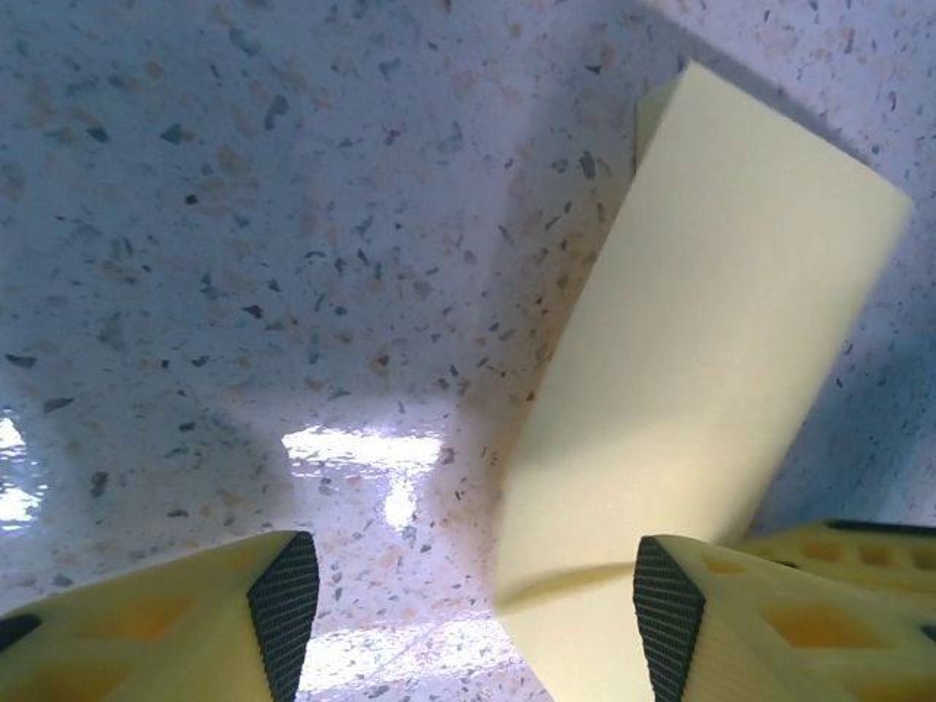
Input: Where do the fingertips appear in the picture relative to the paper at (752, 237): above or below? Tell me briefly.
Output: In the picture, the fingertips are below the paper at (752, 237).
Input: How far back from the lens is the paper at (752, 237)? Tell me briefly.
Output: About 12.1 cm.
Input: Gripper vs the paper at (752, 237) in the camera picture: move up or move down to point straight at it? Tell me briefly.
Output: Looks like up.
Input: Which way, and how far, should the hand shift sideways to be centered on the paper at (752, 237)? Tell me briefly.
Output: 5.9 cm right or so.
